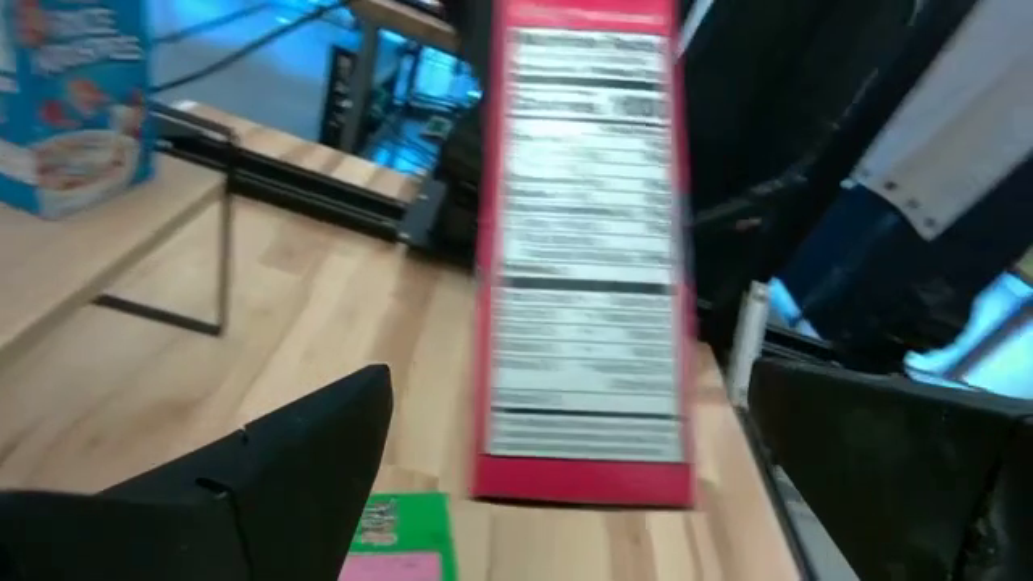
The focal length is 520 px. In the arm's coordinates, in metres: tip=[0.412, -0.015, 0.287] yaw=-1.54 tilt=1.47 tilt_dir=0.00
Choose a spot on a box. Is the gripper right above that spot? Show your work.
Box: at (76, 137)
Where the gripper would land: (569, 386)
Offset right in the image: about -0.225 m
Offset up in the image: about 0.171 m
Image right, in the arm's axes = (cos(yaw), sin(yaw)) = (cos(-1.54), sin(-1.54)) = (0.031, -1.000)
Image up, in the arm's axes = (-sin(yaw), cos(yaw)) = (1.000, 0.031)
Move = offset right * image right + offset up * image up = -0.225 * (0.031, -1.000) + 0.171 * (1.000, 0.031) = (0.164, 0.230) m
Target = tip + move = (0.412, -0.015) + (0.164, 0.230) = (0.576, 0.215) m
Length of the move = sqrt(0.164^2 + 0.230^2) = 0.282 m
Lined up (within 0.02 m)? 0.282 >= 0.02, so no
